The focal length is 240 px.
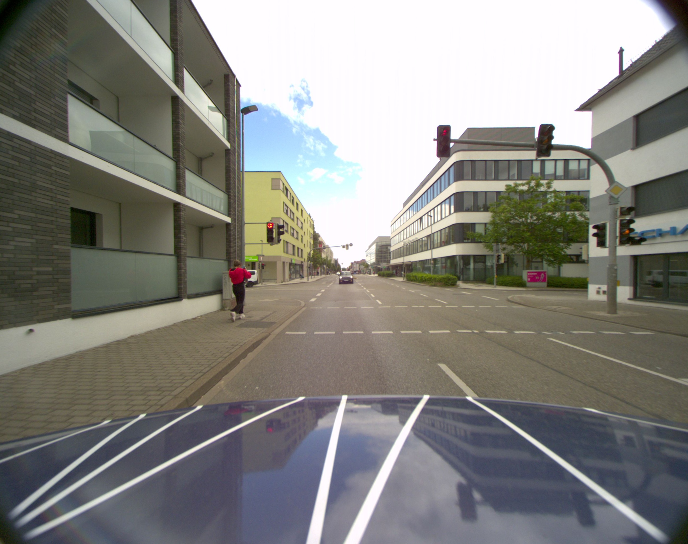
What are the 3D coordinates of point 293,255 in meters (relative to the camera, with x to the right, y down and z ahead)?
(-9.18, -3.31, 42.56)

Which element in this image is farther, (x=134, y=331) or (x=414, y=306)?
(x=414, y=306)

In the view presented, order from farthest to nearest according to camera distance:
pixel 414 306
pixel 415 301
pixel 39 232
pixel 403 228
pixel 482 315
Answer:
1. pixel 403 228
2. pixel 415 301
3. pixel 414 306
4. pixel 482 315
5. pixel 39 232

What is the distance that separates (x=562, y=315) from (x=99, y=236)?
604 inches

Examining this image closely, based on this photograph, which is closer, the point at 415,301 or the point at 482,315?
the point at 482,315

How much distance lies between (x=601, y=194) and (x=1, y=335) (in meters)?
18.3

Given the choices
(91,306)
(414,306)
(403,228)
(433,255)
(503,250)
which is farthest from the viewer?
(403,228)

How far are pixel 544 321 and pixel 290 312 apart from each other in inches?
358

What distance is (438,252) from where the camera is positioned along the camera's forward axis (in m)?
33.7

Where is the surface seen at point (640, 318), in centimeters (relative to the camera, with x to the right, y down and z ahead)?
(1026, 152, 841)

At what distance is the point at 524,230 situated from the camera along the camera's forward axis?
22.2 meters

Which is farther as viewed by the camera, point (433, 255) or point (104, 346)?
point (433, 255)

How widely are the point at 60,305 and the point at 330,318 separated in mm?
6156

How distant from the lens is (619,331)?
6.95 m

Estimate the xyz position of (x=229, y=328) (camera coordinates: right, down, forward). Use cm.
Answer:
(-321, 148, 668)

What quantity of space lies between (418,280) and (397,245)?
31.8 m

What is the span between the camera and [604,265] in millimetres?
10719

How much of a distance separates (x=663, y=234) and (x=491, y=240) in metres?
17.0

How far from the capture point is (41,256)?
366 cm

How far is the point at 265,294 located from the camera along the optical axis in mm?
19102

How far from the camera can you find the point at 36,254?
3.61 meters

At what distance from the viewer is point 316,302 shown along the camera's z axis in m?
12.9

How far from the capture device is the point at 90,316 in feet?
14.6
